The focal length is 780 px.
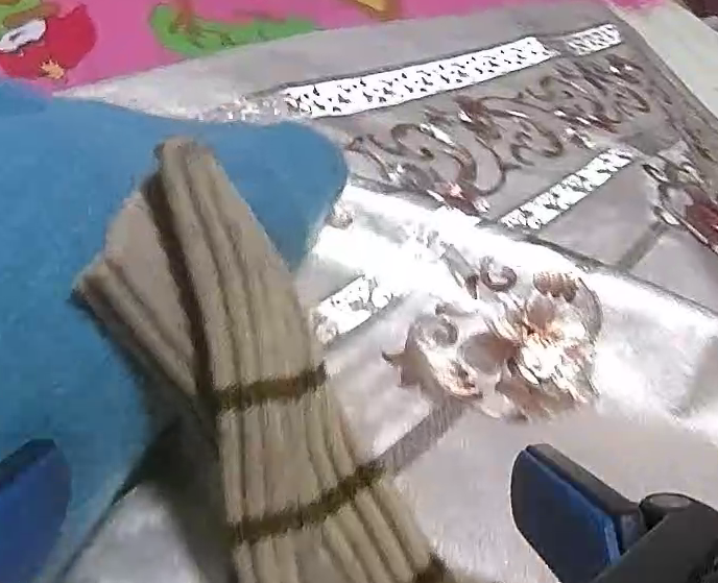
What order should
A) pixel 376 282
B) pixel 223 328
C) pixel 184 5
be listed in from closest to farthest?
pixel 223 328 < pixel 376 282 < pixel 184 5

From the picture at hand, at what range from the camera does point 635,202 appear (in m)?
0.433

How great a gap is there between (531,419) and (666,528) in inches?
7.13

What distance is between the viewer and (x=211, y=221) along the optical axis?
6.73 inches

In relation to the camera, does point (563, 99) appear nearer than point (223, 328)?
No

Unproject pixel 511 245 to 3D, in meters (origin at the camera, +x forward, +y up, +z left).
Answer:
(0.322, 0.019, -0.064)

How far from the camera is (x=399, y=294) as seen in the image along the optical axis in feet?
0.956

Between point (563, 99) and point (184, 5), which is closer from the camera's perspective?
point (184, 5)

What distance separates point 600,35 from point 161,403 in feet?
2.037

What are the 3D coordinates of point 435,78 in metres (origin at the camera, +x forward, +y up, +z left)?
(0.466, 0.131, -0.049)

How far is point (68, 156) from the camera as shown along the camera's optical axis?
0.191 meters

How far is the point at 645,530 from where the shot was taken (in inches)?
4.07

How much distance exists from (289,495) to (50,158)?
0.104 m

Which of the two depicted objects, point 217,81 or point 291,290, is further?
point 217,81

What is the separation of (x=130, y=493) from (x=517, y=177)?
284 millimetres

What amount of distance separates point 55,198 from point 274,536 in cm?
9.6

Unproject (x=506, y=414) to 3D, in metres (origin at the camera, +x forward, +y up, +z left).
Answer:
(0.266, -0.043, -0.052)

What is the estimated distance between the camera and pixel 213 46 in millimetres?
399

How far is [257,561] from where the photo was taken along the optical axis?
16.0cm

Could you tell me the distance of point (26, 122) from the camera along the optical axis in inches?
7.68

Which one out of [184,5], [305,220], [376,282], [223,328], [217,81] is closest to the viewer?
[223,328]

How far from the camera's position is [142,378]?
17.0 cm
